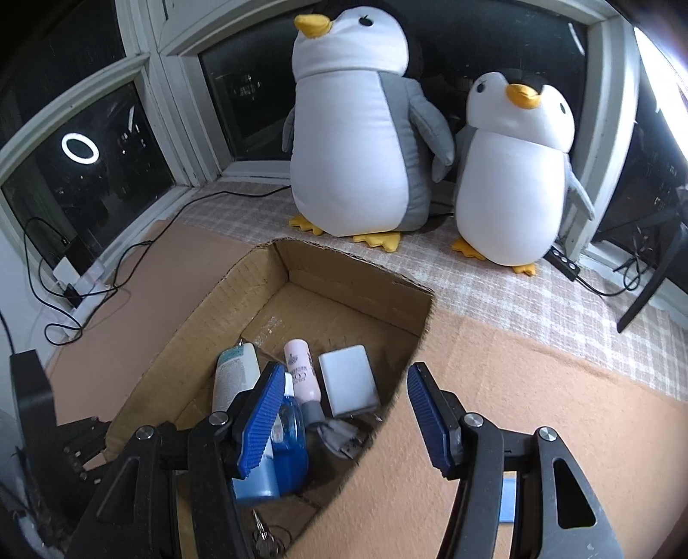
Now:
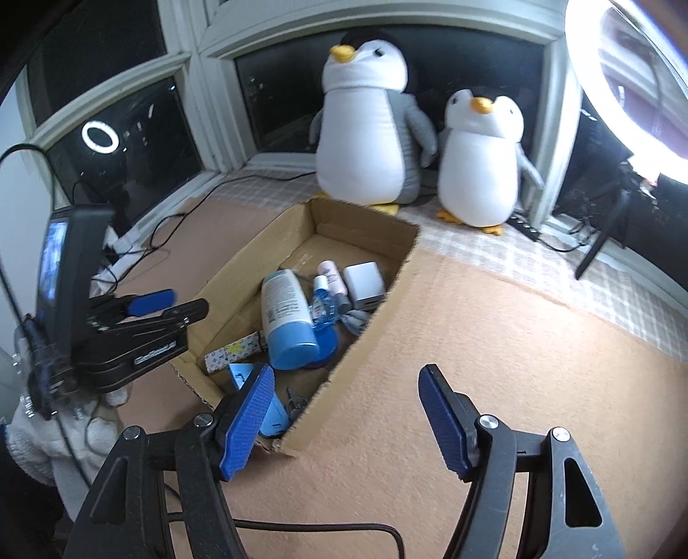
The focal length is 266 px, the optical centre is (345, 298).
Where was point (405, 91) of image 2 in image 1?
[406, 75]
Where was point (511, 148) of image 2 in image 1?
[558, 161]
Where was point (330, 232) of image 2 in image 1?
[307, 283]
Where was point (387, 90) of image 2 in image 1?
[381, 73]
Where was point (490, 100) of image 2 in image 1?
[533, 90]
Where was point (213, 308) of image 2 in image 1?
[155, 404]
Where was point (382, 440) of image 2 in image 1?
out of view
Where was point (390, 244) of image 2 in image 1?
[390, 308]
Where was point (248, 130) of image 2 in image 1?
[220, 136]
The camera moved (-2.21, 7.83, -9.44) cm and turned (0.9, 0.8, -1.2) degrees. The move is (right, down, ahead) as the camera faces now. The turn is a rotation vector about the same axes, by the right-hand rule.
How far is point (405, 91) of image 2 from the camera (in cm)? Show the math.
Match in image 1: (406, 75)
Lens distortion: too large to triangulate
Depth ≈ 28.7 cm
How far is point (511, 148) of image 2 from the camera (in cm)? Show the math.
Match in image 1: (558, 161)
Lens distortion: too large to triangulate
Depth ≈ 25.3 cm
